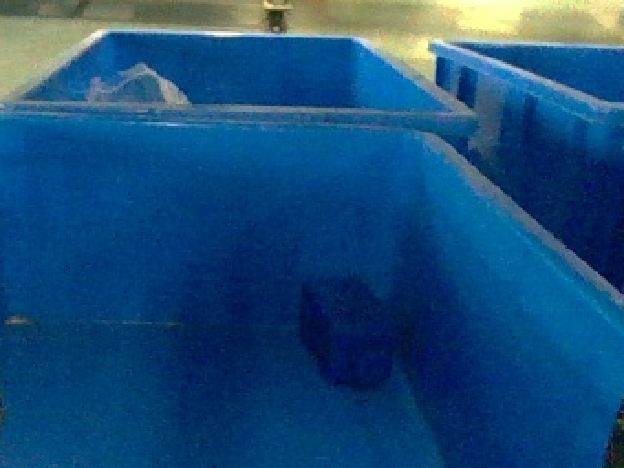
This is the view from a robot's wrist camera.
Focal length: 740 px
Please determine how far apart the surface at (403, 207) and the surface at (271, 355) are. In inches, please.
Approx. 5.4 in.
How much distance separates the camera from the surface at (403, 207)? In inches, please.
Approx. 20.3 in.
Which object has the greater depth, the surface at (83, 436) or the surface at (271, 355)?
The surface at (271, 355).
